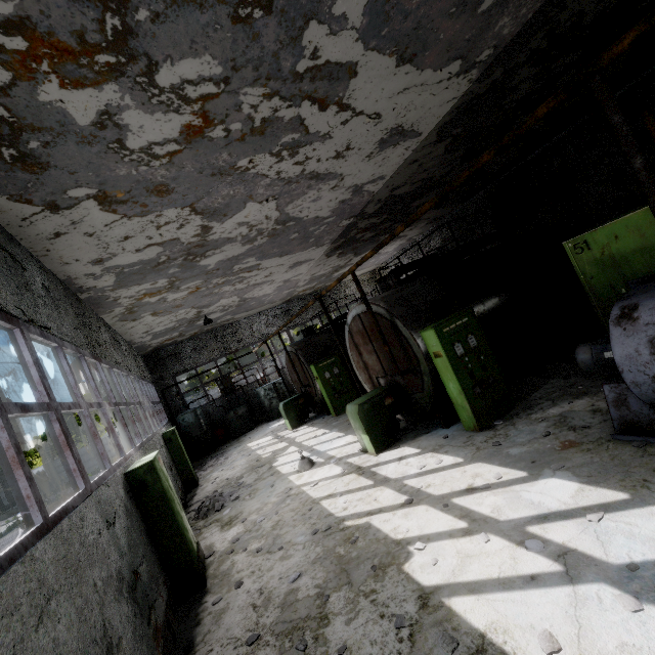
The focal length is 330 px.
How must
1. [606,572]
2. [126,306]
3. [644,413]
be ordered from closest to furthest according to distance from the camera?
1. [606,572]
2. [644,413]
3. [126,306]

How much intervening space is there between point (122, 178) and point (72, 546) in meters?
5.09

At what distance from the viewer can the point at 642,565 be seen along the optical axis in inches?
121

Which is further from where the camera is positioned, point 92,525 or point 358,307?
point 358,307

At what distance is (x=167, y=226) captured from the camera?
7.27 metres

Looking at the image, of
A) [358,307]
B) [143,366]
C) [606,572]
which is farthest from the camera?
[143,366]

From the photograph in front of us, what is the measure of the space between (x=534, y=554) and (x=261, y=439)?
46.5ft

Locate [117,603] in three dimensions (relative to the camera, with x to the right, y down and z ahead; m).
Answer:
(-2.32, 3.04, 3.61)

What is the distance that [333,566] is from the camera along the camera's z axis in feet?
16.3

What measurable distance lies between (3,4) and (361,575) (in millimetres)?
7192

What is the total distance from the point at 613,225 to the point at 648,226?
0.41 metres

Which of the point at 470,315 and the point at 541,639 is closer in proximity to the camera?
the point at 541,639

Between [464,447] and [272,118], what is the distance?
7116 millimetres

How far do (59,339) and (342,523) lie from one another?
599 centimetres

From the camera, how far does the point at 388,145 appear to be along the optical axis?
8117mm

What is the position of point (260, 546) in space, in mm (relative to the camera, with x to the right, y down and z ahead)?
(-1314, 4282, 6418)

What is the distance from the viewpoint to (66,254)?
6.61 m

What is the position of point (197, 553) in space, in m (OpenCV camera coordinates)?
(-2.61, 4.52, 6.56)

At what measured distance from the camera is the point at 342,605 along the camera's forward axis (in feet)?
13.7

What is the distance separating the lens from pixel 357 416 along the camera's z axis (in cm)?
837

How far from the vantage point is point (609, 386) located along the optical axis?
504cm

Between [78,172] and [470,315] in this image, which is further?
[470,315]

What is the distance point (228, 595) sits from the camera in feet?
17.7
